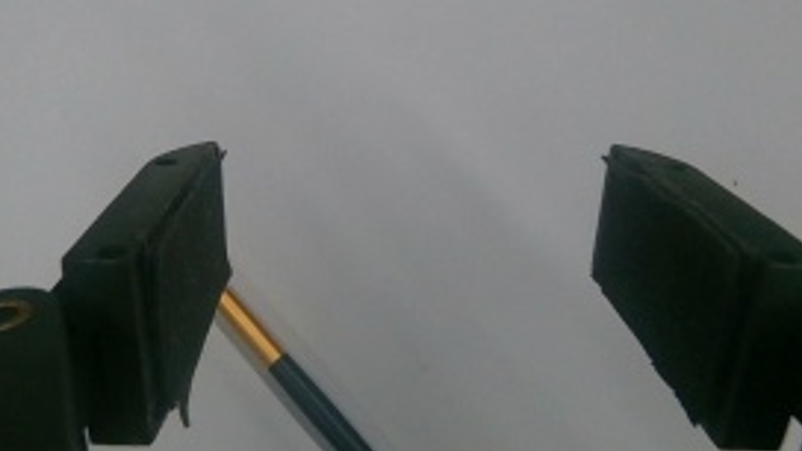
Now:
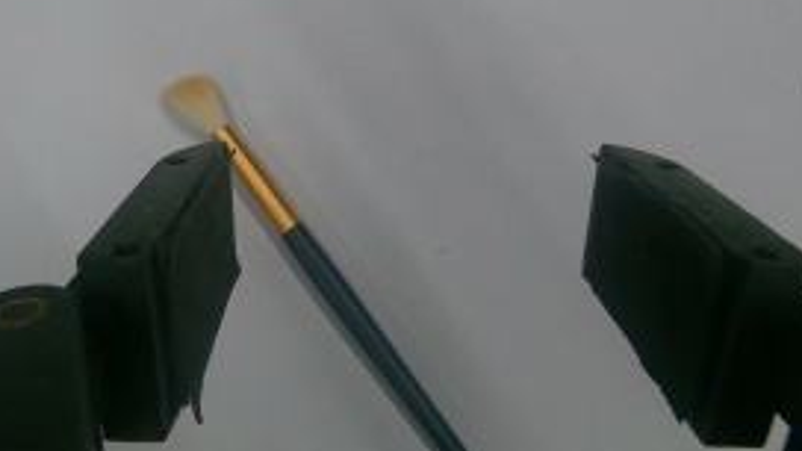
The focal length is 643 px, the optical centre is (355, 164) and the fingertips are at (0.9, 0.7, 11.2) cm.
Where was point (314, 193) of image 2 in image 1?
[296, 324]
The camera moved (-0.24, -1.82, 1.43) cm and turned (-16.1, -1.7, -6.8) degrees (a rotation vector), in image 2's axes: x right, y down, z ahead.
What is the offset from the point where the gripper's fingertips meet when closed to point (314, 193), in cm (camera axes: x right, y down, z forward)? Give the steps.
Match in image 1: (296, 324)
Lens distortion: small
With the camera's turn undone = (296, 324) rotated by (16.1, 1.7, 6.8) degrees = (309, 134)
Shift in y = 134 − 193 = -59 px
Pixels from centre = 134 − 164 = -30 px
Depth = (focal length × move down − pixels from centre × move ahead) / shift = (643 × (-1.82) − (-30) × 1.43) / (-59) = (-1170.26 − (-42.9)) / (-59) = -1127.36 / (-59) = 19.1 cm
Right of the camera = (x − centre x) × depth / focal length = (314 − 355) × 19.1 / 643 = -1.2 cm
Down from the camera = (y − centre y) × depth / focal length = (193 − 164) × 19.1 / 643 = 0.9 cm
From the fingertips = (right, down, depth) − fingertips = (-1.2, 0.9, 19.1) − (0.9, 0.7, 11.2) = (-2.1, 0.2, 7.9) cm
Between the fingers? no
